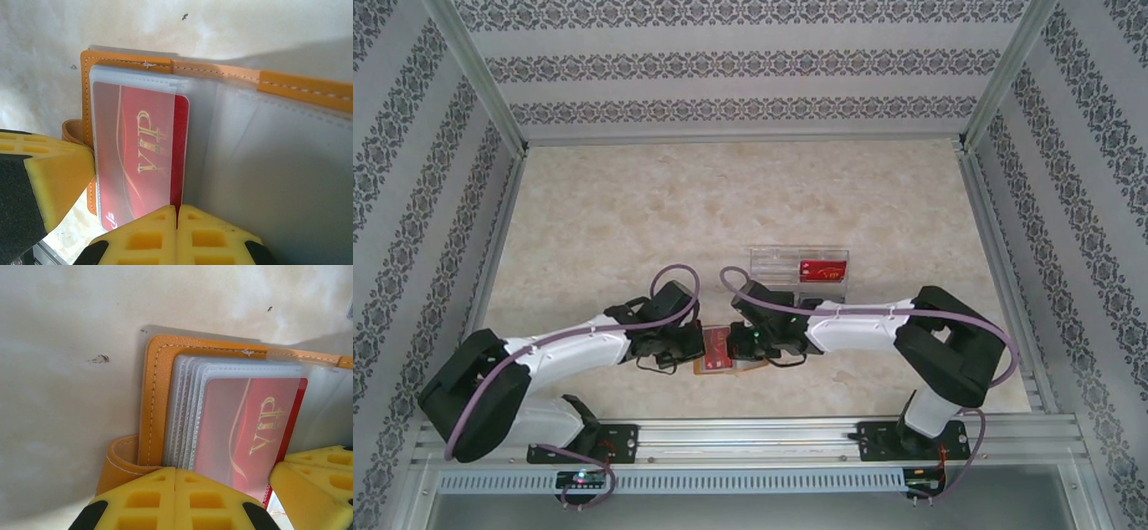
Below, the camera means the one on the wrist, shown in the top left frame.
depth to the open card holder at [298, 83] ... 7 cm
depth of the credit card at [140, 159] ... 10 cm
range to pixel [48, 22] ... 13 cm
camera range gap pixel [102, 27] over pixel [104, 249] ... 5 cm
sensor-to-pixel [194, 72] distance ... 9 cm
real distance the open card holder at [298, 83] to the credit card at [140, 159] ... 7 cm
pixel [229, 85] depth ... 8 cm
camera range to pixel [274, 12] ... 7 cm
